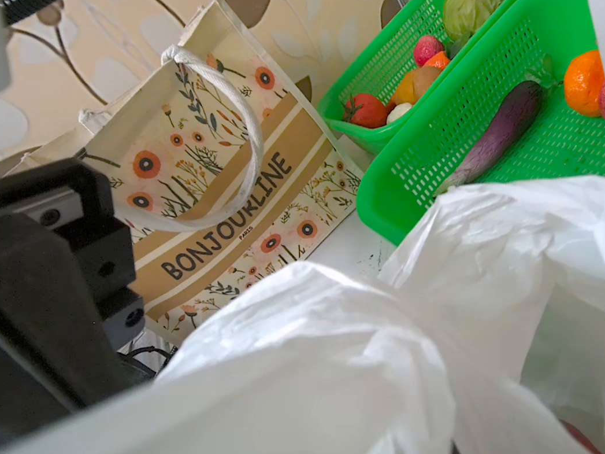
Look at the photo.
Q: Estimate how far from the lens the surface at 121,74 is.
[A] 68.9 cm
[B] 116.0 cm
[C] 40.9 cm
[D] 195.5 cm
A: [A]
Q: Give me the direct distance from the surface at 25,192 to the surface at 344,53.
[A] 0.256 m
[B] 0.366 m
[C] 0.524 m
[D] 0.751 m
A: [D]
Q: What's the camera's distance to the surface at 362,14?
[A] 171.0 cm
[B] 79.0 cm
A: [B]
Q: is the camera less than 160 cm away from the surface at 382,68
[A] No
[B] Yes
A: [B]
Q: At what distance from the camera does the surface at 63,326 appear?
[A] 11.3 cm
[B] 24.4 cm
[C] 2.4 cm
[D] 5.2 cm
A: [A]
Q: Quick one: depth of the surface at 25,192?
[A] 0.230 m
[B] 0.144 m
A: [B]
